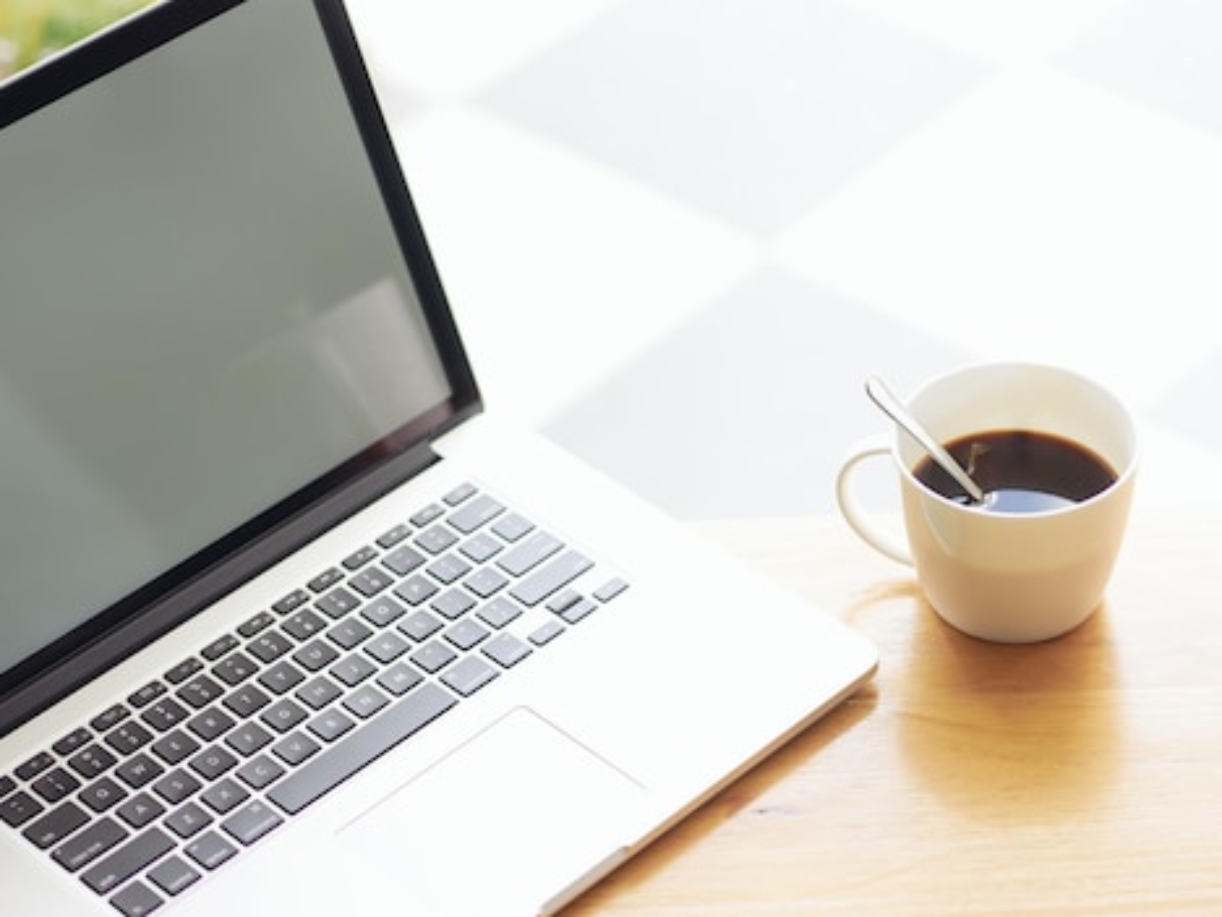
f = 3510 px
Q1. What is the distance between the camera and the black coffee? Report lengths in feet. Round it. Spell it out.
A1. five feet

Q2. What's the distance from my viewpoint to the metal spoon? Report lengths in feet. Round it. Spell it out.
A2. five feet

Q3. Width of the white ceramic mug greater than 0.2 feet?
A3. yes

